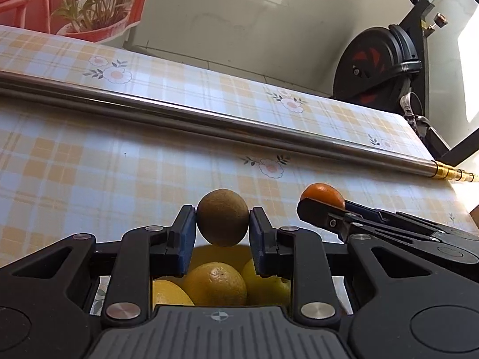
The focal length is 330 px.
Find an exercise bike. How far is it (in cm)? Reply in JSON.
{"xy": [385, 67], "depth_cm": 117.8}
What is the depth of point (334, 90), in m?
1.488
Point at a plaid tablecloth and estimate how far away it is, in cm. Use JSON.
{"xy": [49, 172], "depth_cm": 26.9}
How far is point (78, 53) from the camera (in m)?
0.423
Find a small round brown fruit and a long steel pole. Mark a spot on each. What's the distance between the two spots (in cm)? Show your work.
Small round brown fruit: pixel (221, 222), depth ≈ 13.6 cm
Long steel pole: pixel (156, 109), depth ≈ 34.7 cm
Gap across the image ≈ 9.5 cm
Depth gap = 34.7 - 13.6 = 21.1 cm
Total distance = sqrt(gap across the image^2 + depth gap^2) = sqrt(9.5^2 + 21.1^2) = 23.1 cm
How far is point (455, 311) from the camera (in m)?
0.050
